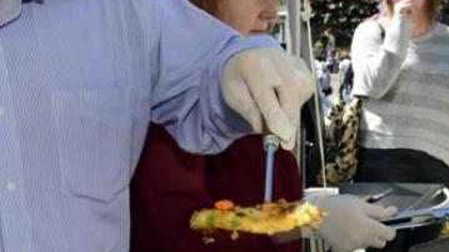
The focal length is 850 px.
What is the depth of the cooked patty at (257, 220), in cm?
172.3
